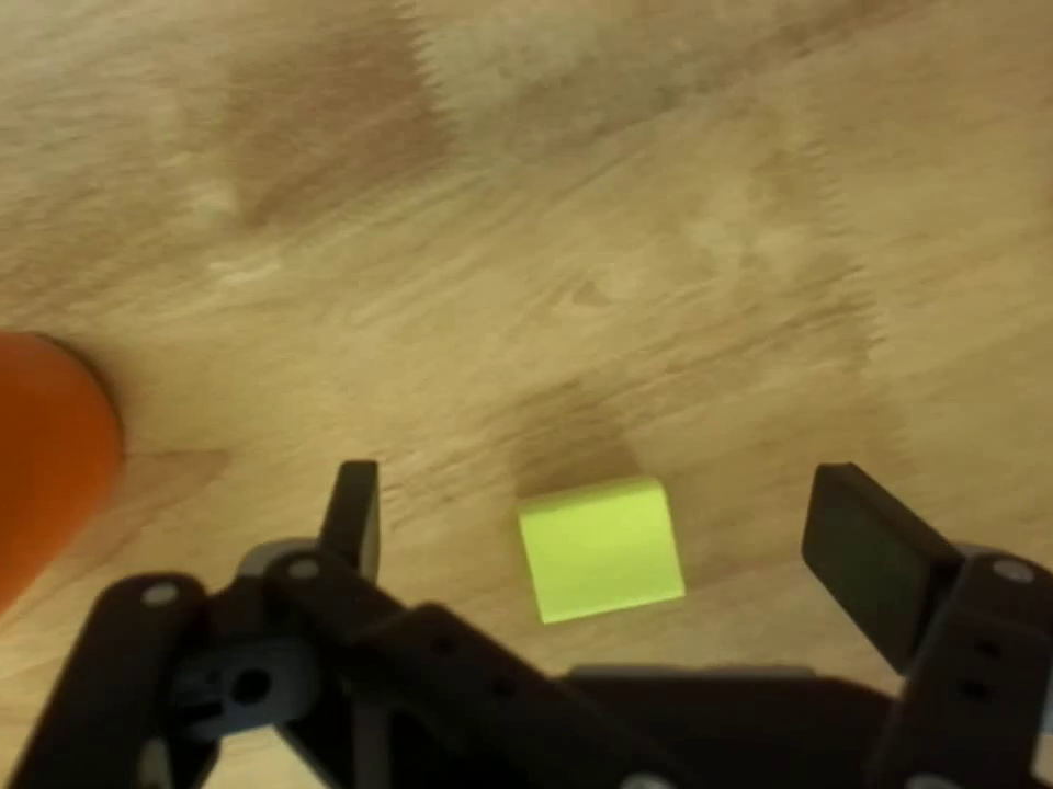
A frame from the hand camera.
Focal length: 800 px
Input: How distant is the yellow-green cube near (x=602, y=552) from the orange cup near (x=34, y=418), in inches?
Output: 5.0 in
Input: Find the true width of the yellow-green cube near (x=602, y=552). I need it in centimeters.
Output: 3.4 cm
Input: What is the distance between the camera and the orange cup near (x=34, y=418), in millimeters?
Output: 165 mm
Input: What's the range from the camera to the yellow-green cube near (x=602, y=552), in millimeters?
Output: 185 mm
